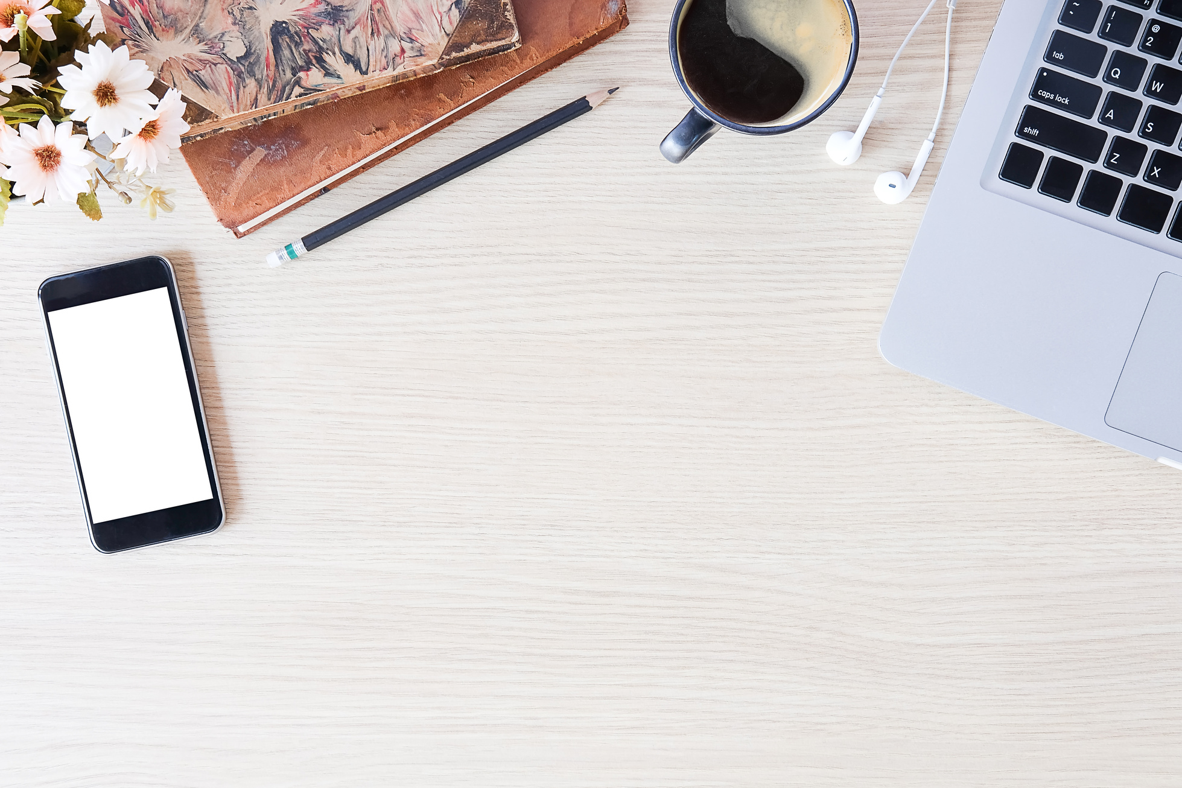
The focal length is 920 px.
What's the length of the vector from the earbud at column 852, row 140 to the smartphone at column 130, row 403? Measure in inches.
About 14.5 inches apart.
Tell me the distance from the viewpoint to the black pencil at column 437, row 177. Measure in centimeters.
44.0 centimeters.
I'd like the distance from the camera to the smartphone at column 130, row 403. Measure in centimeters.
It's roughly 44.9 centimeters from the lens.
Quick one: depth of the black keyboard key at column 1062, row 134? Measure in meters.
Around 0.400 meters.
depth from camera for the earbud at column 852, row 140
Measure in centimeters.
Approximately 42.5 centimeters.
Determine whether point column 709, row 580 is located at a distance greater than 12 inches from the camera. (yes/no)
yes
